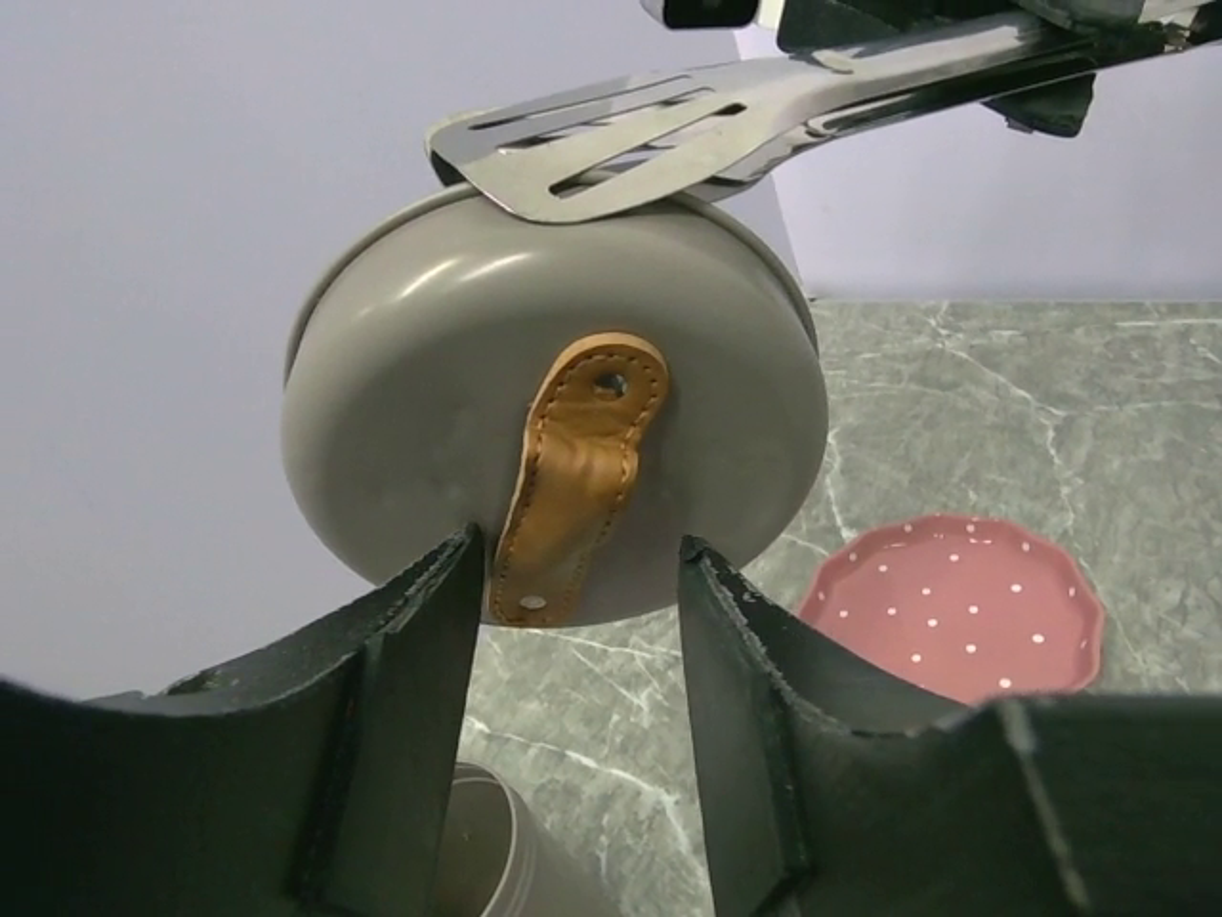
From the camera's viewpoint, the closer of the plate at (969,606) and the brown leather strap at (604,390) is the brown leather strap.
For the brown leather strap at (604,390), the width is 0.02 metres.
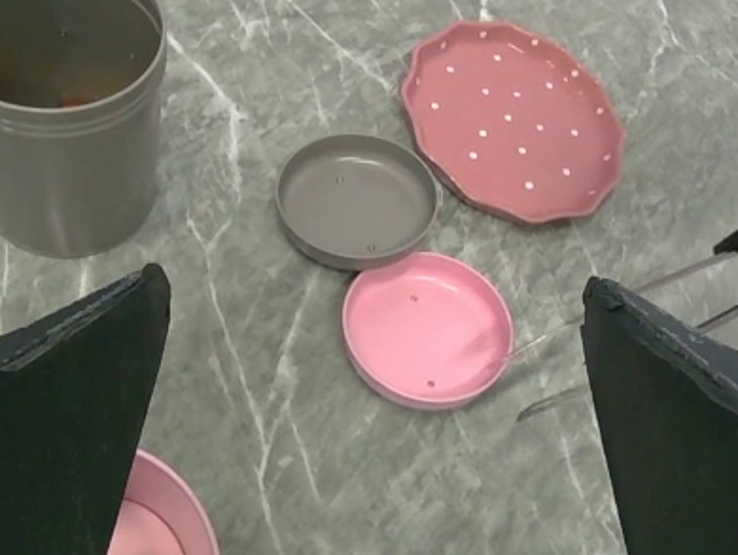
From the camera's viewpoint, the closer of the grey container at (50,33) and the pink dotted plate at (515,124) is the grey container.
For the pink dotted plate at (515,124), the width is 0.19 metres.
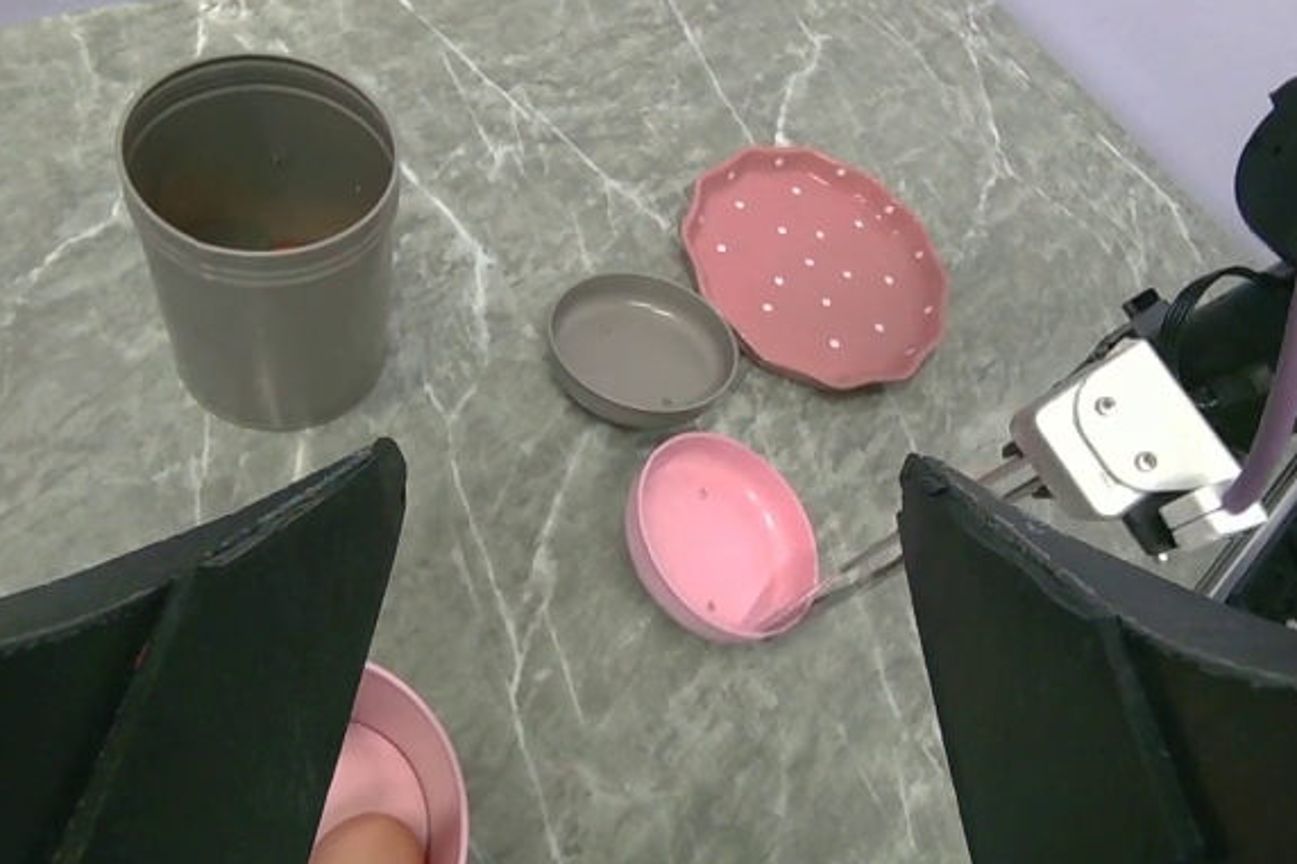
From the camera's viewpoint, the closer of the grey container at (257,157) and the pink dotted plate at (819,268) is the grey container.
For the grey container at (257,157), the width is 0.09 metres.
